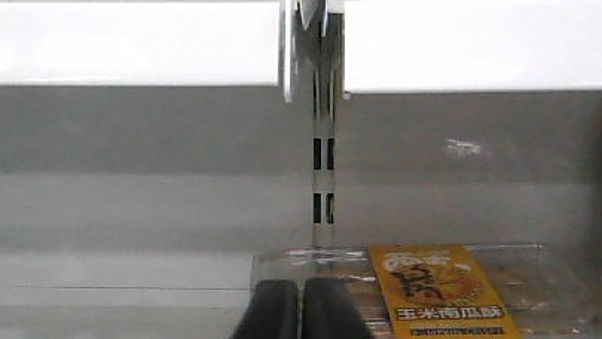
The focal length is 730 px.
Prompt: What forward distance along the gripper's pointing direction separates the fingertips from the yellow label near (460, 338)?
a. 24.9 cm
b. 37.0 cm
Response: a

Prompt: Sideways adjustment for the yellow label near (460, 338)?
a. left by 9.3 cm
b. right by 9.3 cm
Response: b

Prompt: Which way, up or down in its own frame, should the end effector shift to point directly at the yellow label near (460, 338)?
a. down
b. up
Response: a

